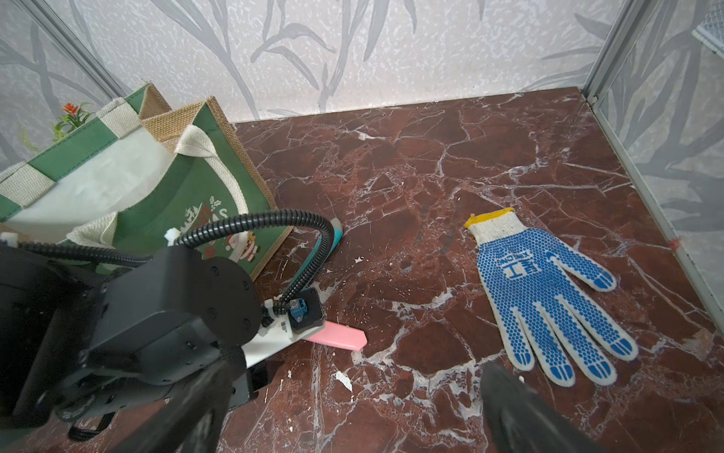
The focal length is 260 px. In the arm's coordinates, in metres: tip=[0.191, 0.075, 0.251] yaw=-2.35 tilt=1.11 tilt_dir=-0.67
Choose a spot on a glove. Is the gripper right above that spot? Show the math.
Glove: at (544, 310)
Going straight down, the gripper lands at: (400, 413)
Error right in the image: about 0.184 m
Error up in the image: about 0.096 m
Image right, in the arm's axes = (cos(yaw), sin(yaw)) = (cos(-2.35), sin(-2.35)) = (-0.703, -0.711)
Image up, in the arm's axes = (-sin(yaw), cos(yaw)) = (0.711, -0.703)
Move = error right * image right + error up * image up = 0.184 * (-0.703, -0.711) + 0.096 * (0.711, -0.703) = (-0.061, -0.198) m
Target = tip + move = (0.191, 0.075) + (-0.061, -0.198) = (0.130, -0.123) m
Distance to move = sqrt((-0.061)^2 + (-0.198)^2) = 0.207 m
Lined up (within 0.02 m)? 0.207 >= 0.02, so no
